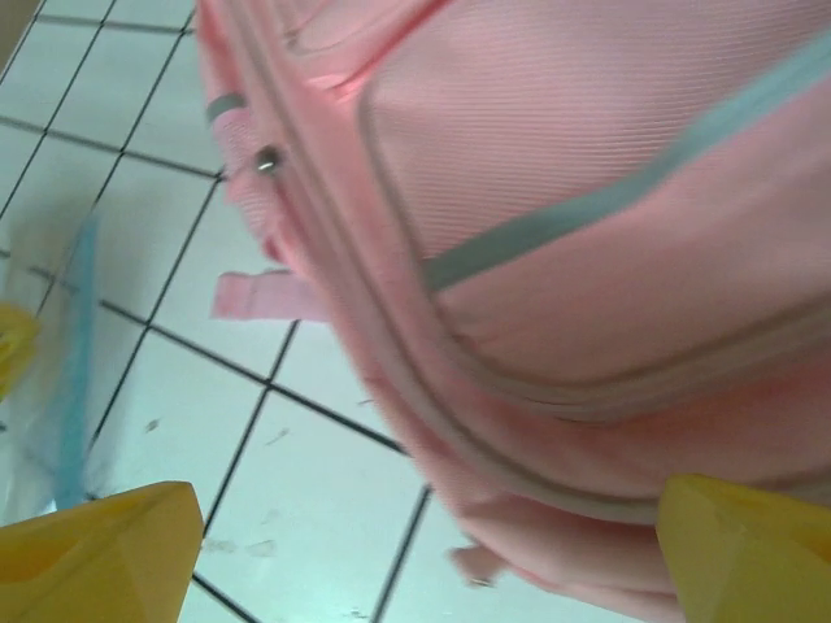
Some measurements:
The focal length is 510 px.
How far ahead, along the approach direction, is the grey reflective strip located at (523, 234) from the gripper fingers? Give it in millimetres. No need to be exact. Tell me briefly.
About 64 millimetres along the axis.

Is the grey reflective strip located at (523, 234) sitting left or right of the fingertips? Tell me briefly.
Right!

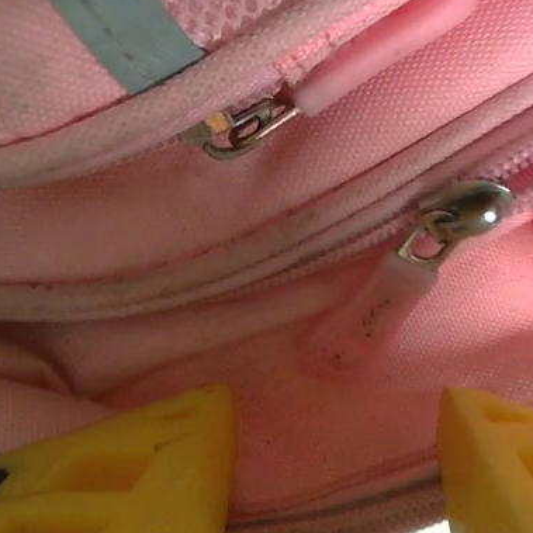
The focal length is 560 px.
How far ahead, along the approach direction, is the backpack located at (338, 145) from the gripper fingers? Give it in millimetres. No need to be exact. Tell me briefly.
About 13 millimetres along the axis.

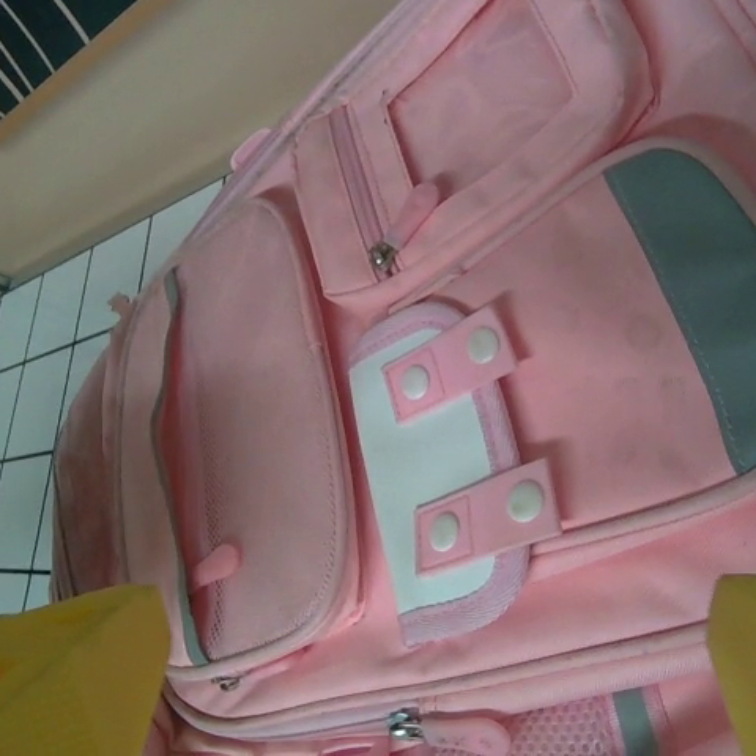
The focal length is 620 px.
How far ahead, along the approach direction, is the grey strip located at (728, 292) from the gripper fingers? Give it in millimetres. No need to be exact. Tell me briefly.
About 99 millimetres along the axis.

